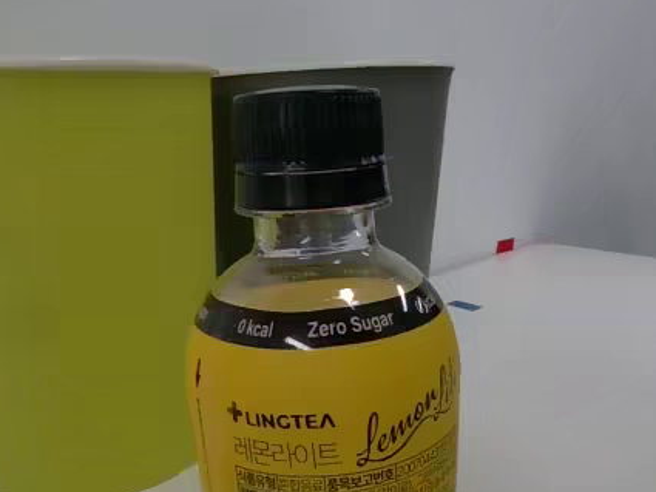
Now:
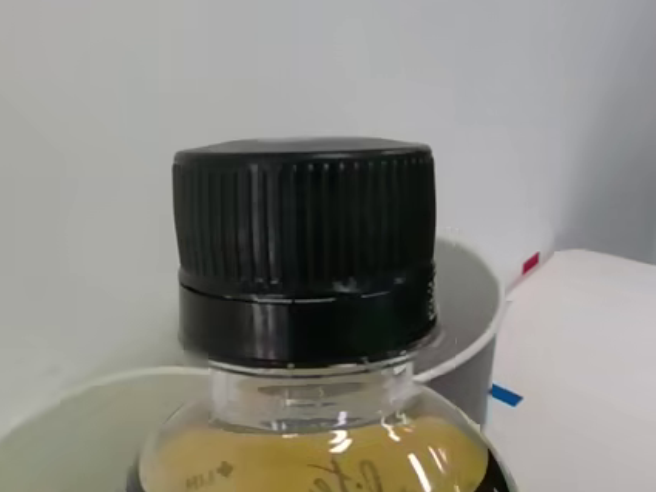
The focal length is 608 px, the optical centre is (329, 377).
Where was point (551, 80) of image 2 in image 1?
[529, 56]
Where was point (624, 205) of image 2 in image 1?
[599, 223]
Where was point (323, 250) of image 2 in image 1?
moved
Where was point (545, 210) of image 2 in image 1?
[521, 187]
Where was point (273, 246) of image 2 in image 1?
moved
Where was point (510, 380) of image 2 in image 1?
[474, 300]
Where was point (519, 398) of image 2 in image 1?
[477, 307]
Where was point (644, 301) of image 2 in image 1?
[612, 269]
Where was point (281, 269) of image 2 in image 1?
moved
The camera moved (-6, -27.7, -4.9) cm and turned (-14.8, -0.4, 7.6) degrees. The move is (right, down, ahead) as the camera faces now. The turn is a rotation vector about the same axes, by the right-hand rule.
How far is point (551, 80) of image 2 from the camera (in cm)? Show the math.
Match in image 1: (529, 56)
Lens distortion: small
Without the rotation = (529, 56) rotated by (14.8, 0.4, -7.6) degrees = (511, -216)
Shift in y = -216 - 80 = -296 px
Pixels from centre = -216 - 377 = -593 px
Depth = (focal length * move down - pixels from centre * move ahead) / shift = (608 * (-27.7) - (-593) * (-4.9)) / (-296) = (-16841.6 - 2905.7) / (-296) = -19747.3 / (-296) = 66.7 cm
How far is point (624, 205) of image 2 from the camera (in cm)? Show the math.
Match in image 1: (599, 223)
Lens distortion: small
Without the rotation = (599, 223) rotated by (14.8, 0.4, -7.6) degrees = (599, -2)
Shift in y = -2 - 205 = -207 px
Pixels from centre = -2 - 377 = -379 px
Depth = (focal length * move down - pixels from centre * move ahead) / shift = (608 * (-27.7) - (-379) * (-4.9)) / (-207) = (-16841.6 - 1857.1) / (-207) = -18698.7 / (-207) = 90.3 cm
